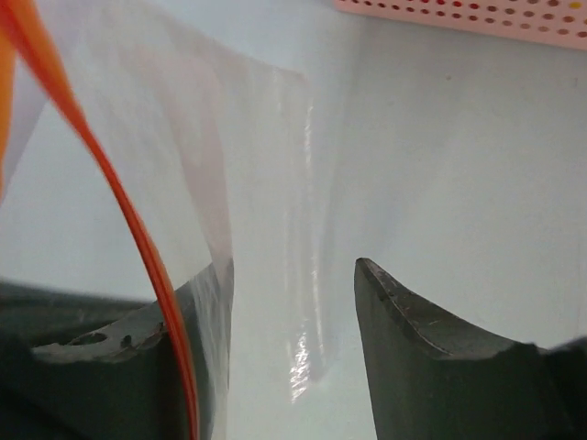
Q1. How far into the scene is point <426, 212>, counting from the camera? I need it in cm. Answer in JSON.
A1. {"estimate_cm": 35.1}

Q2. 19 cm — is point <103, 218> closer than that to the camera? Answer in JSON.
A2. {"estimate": false}

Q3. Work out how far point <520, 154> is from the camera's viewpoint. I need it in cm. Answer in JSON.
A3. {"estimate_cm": 33.8}

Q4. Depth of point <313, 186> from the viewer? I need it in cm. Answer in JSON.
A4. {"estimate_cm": 39.3}

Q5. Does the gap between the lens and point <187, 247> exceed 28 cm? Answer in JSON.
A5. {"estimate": true}

